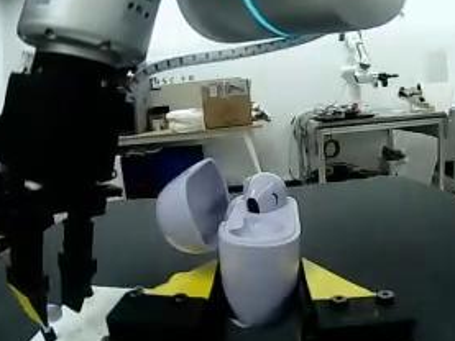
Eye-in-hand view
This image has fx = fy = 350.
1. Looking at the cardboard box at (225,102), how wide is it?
35.0 centimeters
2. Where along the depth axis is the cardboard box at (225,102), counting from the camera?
244.1 centimeters
